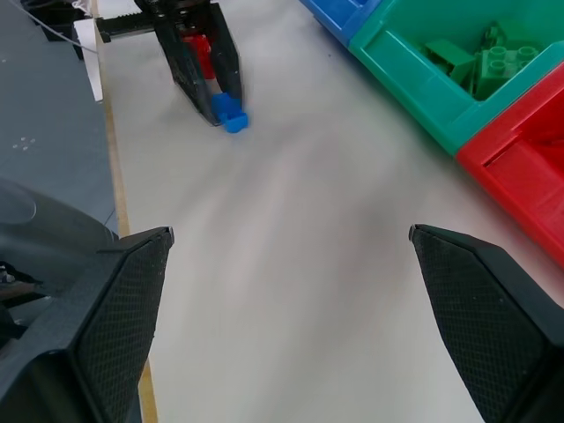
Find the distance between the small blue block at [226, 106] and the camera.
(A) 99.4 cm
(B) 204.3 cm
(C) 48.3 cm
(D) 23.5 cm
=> D
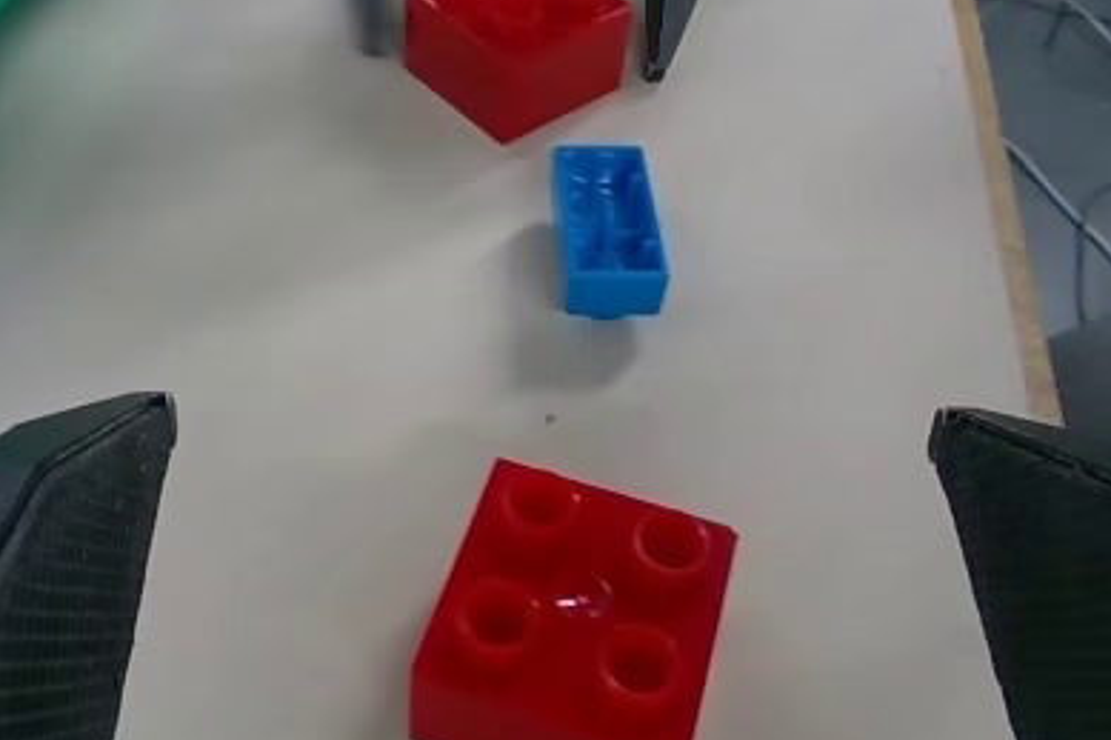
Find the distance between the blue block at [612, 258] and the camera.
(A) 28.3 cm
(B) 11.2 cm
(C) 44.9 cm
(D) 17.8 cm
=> D
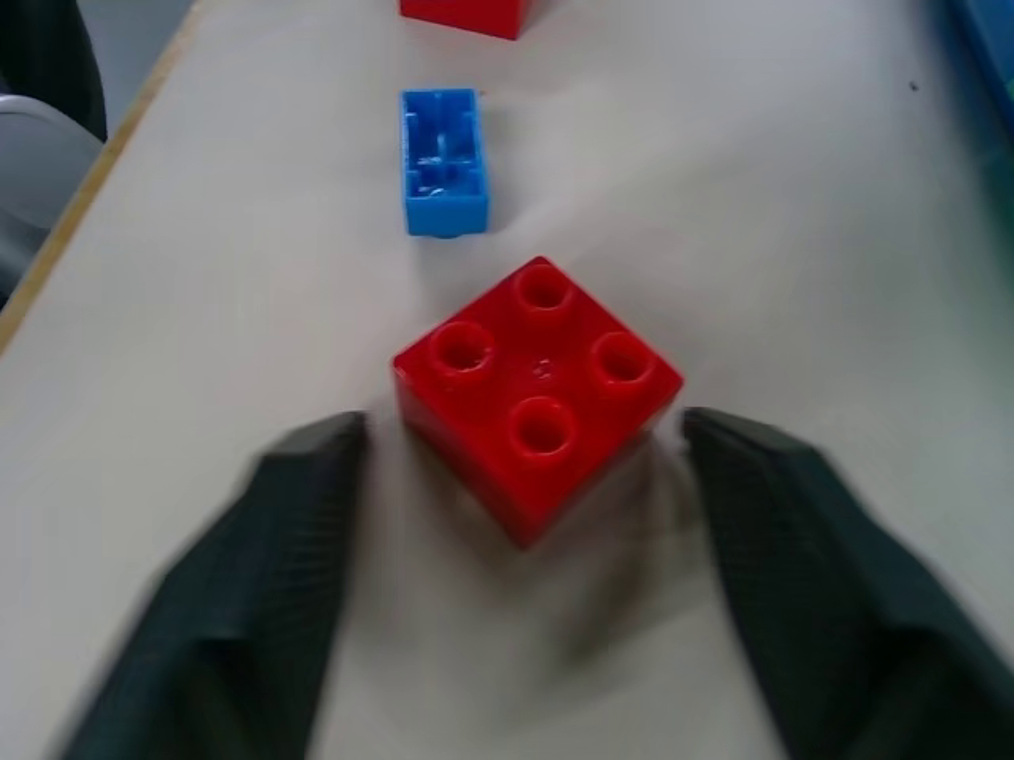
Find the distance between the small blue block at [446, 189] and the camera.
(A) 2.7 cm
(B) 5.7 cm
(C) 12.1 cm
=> C
